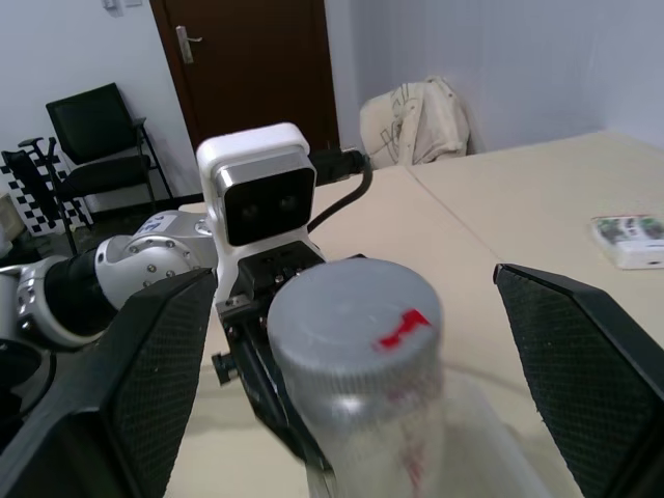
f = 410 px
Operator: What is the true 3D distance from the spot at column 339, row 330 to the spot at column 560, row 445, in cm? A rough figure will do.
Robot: 5 centimetres
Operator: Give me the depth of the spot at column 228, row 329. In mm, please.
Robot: 177 millimetres
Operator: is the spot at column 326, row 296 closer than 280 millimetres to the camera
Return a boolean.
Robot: true
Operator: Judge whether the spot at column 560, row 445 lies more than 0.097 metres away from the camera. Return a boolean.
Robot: false
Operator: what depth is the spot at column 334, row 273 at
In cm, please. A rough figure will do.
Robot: 12 centimetres
